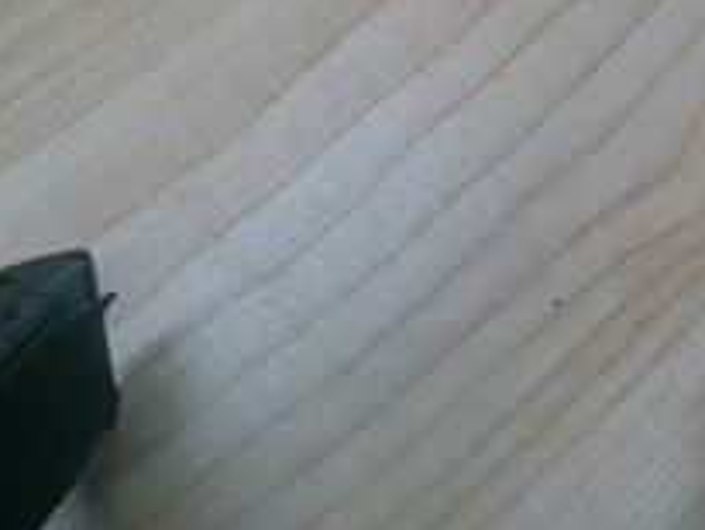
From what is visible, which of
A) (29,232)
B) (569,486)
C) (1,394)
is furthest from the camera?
(29,232)

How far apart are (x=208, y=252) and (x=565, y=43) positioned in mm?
64

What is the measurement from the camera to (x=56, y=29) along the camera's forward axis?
124 mm

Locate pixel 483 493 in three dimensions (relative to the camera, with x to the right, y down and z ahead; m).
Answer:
(0.016, 0.028, 0.089)

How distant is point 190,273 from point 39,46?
1.89 inches

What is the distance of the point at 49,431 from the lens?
75 millimetres

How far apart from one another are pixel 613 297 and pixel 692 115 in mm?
34

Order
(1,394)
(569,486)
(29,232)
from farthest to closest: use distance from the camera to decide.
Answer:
1. (29,232)
2. (569,486)
3. (1,394)

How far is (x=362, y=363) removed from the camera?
97 mm

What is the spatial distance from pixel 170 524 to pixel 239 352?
23 millimetres

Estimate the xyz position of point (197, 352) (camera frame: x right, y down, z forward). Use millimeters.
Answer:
(-20, 12, 100)

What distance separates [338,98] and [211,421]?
0.05 meters

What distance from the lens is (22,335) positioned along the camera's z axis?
72mm

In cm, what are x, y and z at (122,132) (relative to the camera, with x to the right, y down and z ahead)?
(-3.4, -2.0, 11.5)

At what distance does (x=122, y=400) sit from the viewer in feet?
0.32

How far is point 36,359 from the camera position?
73 millimetres

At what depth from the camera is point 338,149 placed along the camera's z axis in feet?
0.37

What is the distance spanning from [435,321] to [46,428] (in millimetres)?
48

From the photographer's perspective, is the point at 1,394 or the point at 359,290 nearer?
the point at 1,394

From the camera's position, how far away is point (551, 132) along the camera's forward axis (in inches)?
4.33

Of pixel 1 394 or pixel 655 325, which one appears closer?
pixel 1 394

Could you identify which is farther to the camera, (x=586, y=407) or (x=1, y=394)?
(x=586, y=407)

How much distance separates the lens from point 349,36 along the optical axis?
0.394ft
